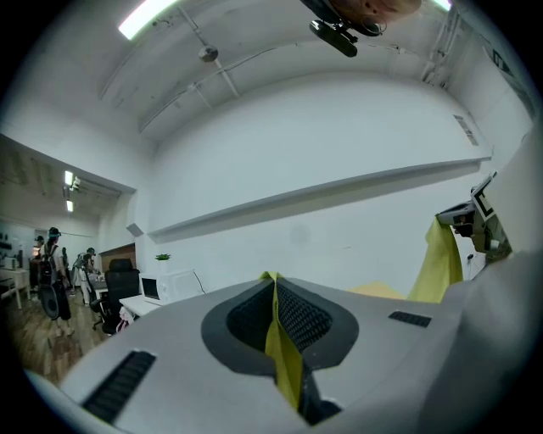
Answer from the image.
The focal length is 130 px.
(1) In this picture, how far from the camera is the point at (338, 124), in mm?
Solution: 920 mm.
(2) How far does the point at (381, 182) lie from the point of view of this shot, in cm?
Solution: 89.8 cm.
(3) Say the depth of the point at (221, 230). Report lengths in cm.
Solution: 119.9 cm.
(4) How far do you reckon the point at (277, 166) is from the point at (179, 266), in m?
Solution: 1.552 m.
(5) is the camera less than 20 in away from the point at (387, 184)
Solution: No.
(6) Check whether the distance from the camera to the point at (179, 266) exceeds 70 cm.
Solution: Yes.
